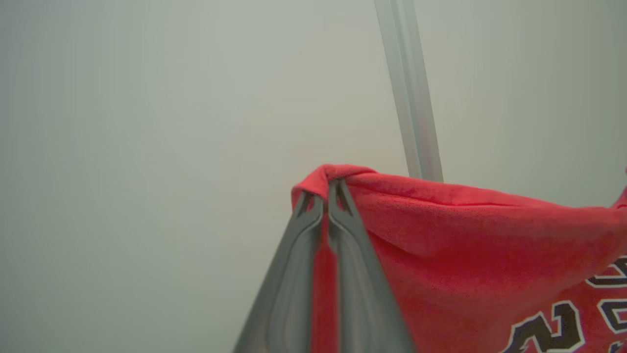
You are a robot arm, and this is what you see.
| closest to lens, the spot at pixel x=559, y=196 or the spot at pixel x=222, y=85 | spot at pixel x=222, y=85 |
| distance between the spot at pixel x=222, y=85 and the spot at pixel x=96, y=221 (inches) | 11.5 |
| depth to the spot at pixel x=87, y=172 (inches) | 13.7 |
